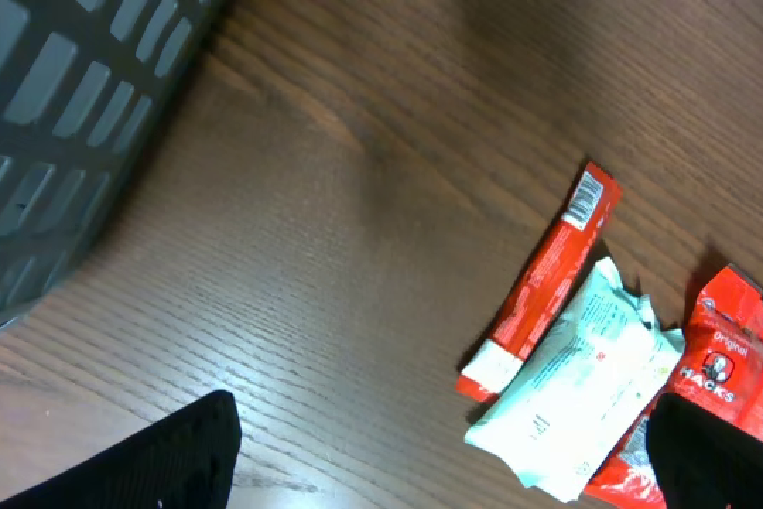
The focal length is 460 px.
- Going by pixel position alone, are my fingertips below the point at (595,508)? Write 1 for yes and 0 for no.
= 0
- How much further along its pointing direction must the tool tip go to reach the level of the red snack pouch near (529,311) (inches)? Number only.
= 6.1
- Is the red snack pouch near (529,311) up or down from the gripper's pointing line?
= down
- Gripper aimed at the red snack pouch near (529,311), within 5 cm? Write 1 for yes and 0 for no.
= 0
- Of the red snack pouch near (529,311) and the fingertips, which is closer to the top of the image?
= the red snack pouch near (529,311)
